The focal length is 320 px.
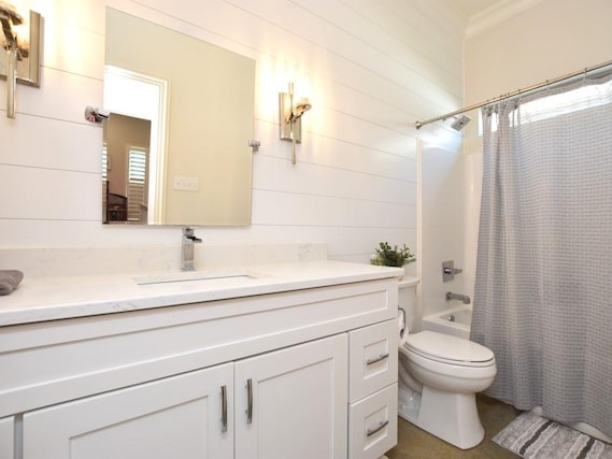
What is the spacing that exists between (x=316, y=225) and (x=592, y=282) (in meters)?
1.43

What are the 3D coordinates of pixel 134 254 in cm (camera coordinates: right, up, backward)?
(-64, -9, -121)

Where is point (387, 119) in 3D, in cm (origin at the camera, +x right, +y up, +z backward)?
(56, 75, -213)

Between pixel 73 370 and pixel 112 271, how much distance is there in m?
0.53

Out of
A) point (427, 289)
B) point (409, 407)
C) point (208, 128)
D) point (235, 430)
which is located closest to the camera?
point (235, 430)

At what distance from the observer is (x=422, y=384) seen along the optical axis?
1.74m

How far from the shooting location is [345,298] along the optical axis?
1168 millimetres

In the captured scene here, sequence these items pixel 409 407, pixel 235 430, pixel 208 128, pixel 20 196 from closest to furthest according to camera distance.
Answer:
pixel 235 430
pixel 20 196
pixel 208 128
pixel 409 407

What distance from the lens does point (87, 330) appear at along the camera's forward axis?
71 cm

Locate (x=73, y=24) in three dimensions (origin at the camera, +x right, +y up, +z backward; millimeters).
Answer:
(-803, 712, -1132)

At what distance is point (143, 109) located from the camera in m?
1.28

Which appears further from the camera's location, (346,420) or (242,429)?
(346,420)

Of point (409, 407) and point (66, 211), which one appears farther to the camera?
point (409, 407)

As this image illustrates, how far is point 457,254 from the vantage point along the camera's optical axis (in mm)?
2558

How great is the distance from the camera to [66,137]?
1.12 meters

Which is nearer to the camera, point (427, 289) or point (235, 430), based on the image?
point (235, 430)

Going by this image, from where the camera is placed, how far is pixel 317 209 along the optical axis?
5.79ft

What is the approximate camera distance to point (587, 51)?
2.01m

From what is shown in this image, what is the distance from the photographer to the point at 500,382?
6.08 feet

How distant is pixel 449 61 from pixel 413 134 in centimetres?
87

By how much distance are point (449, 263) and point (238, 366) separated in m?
2.04

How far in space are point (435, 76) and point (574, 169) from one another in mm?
1293

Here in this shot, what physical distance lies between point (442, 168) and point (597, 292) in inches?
51.1
